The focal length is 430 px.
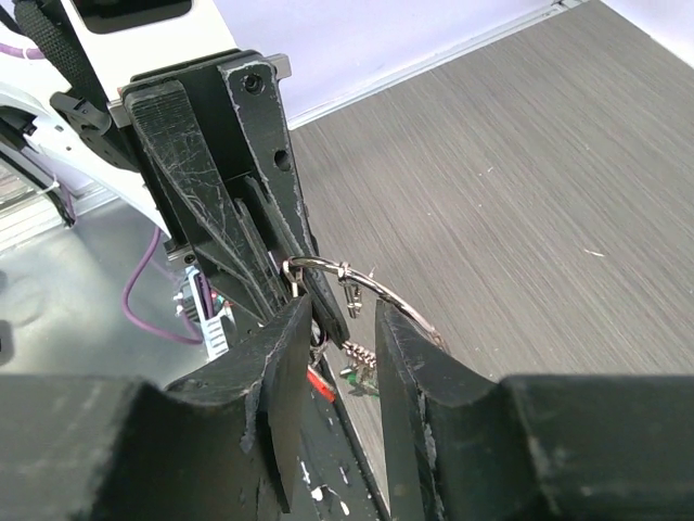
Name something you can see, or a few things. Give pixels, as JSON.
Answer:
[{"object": "keyring", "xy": [374, 282]}]

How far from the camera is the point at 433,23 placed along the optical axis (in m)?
0.768

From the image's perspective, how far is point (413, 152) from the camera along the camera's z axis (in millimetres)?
672

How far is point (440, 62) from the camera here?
76.1cm

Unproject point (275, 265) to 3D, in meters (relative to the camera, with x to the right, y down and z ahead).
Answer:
(-0.031, 0.002, 0.181)

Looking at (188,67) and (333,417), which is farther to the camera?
(333,417)

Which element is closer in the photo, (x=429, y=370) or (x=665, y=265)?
(x=429, y=370)

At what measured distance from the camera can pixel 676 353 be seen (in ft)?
1.562

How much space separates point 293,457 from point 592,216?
1.924ft

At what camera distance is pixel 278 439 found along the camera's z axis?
8.5 cm

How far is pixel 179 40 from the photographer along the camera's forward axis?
175 millimetres

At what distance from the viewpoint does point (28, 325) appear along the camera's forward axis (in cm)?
63.5

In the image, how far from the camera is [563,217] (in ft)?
1.896

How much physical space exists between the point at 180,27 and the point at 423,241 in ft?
1.510

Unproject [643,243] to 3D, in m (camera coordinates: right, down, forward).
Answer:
(0.381, -0.021, 0.542)

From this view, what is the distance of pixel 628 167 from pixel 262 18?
58.2 centimetres

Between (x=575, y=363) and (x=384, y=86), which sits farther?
(x=384, y=86)

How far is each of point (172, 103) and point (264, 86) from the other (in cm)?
3.7
